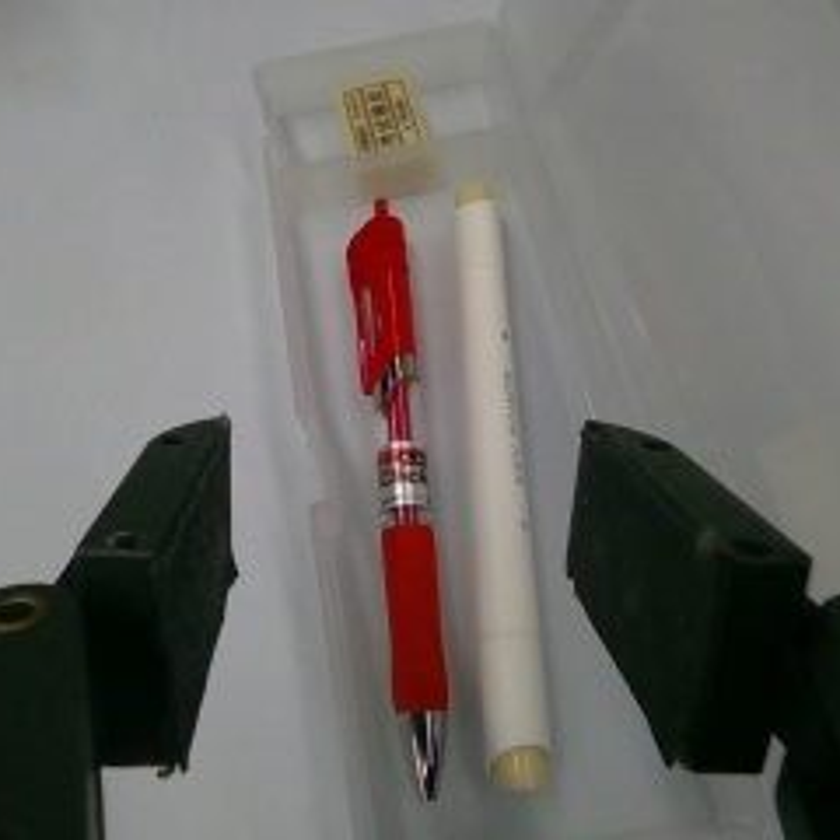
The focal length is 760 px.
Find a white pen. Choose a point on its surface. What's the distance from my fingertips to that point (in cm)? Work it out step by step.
Where the fingertips would meet: pixel (388, 464), depth ≈ 11.2 cm
White pen: pixel (498, 474), depth ≈ 16.9 cm
Ahead = object depth − fingertip depth = 16.9 − 11.2 = 5.7 cm
Right of the fingertips ≈ 2.9 cm
Down from the fingertips ≈ 0.6 cm
Total distance = √(ahead² + right² + down²) = √(5.7² + 2.9² + 0.6²) = 6.4 cm
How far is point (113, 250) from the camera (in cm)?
22.5
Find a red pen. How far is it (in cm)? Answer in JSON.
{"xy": [400, 474], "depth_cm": 17.0}
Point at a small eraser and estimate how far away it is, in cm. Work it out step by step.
Location: (383, 117)
Edges: (352, 147), (426, 126)
Size in the image = √((426 − 352)² + (147 − 126)²) = 77 px
True size ≈ 2.2 cm
Distance from the camera = focal length × true size ÷ size in the image = 760 × 2.2 ÷ 77 = 21.7 cm
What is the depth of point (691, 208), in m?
0.206
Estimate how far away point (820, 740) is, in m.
0.061
